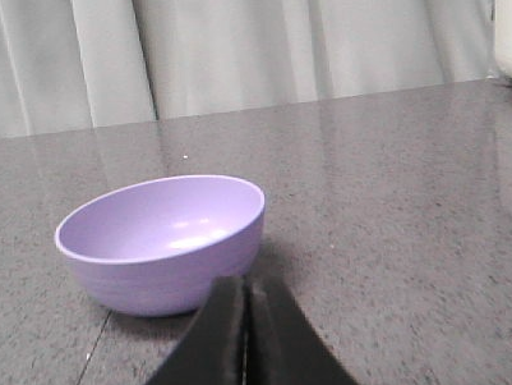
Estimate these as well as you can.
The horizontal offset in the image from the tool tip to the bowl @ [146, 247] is 7.0 centimetres to the left.
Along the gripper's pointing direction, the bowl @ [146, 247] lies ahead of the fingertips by 29.6 centimetres.
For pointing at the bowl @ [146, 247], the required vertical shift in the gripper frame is down.
